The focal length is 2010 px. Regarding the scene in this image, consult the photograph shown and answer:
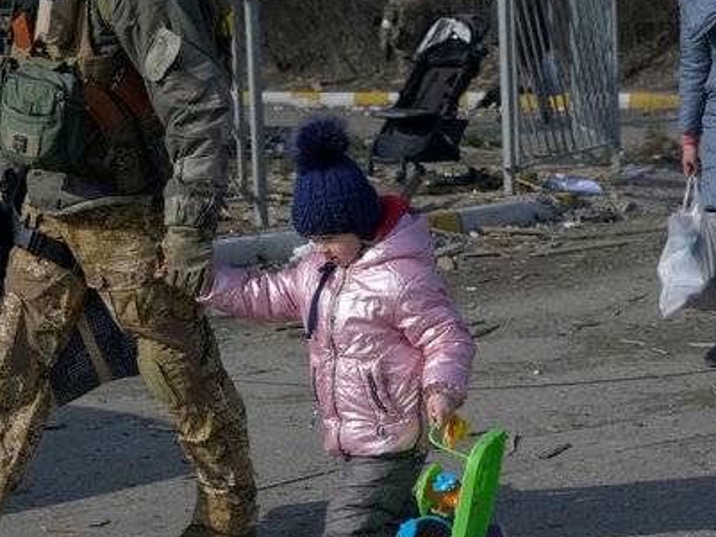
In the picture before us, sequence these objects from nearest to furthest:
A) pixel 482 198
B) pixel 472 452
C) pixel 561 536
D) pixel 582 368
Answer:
1. pixel 472 452
2. pixel 561 536
3. pixel 582 368
4. pixel 482 198

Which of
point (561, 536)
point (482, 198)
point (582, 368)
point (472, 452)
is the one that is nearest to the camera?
point (472, 452)

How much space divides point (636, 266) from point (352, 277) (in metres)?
6.66

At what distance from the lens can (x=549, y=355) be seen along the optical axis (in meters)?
8.79

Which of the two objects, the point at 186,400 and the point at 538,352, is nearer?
the point at 186,400

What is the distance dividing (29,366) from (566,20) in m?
9.60

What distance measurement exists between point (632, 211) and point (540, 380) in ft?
17.6

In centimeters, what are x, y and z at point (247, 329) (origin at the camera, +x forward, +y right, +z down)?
(973, -53, 29)

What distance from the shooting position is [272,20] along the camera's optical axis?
3330 cm

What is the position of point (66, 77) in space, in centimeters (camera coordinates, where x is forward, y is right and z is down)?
(504, -73, -48)

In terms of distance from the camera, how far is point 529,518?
19.9 ft

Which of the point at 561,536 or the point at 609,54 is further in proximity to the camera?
the point at 609,54

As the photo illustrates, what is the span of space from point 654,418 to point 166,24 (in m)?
3.14

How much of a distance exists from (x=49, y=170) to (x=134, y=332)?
0.47 m

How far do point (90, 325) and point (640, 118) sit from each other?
58.2 ft

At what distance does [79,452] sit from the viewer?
707cm

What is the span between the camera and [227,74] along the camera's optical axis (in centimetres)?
518

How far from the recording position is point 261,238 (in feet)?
37.4

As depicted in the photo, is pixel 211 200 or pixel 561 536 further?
pixel 561 536

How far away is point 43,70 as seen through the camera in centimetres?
509

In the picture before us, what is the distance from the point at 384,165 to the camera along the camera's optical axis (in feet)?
55.2

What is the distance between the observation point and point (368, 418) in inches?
188

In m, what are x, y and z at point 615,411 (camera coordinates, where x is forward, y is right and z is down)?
(7.57, 0.94, 0.53)
